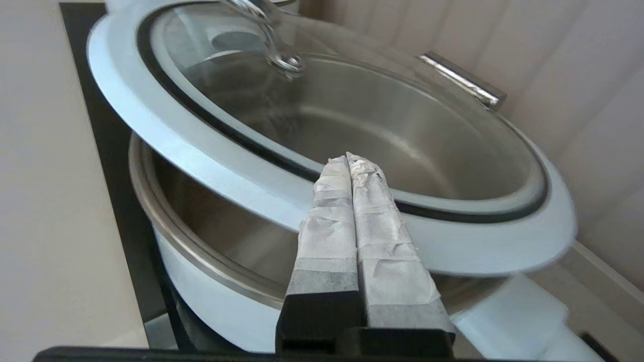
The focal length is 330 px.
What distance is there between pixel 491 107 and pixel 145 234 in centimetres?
37.6

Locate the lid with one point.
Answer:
(201, 150)

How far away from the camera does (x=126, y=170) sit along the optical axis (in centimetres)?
34.6

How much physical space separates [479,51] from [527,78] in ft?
0.24

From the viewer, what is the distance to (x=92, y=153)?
14.09 inches

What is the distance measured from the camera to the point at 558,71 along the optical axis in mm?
343

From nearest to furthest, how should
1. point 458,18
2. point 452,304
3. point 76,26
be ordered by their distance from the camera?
point 452,304, point 458,18, point 76,26

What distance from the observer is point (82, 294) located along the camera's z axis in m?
0.25

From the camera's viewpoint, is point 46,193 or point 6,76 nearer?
point 46,193

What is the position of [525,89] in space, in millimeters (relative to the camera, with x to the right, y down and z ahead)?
(241, -110, 377)

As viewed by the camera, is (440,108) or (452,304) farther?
(440,108)

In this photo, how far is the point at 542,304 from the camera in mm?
214

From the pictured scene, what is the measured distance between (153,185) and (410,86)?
0.29 metres

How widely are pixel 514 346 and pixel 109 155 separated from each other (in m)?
0.41

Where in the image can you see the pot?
[201, 286]

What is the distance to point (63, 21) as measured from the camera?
22.73 inches

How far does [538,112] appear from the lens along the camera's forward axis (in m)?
0.37

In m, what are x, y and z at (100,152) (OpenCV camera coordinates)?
(-0.250, -0.033, 0.361)

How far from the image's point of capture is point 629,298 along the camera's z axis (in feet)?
1.05
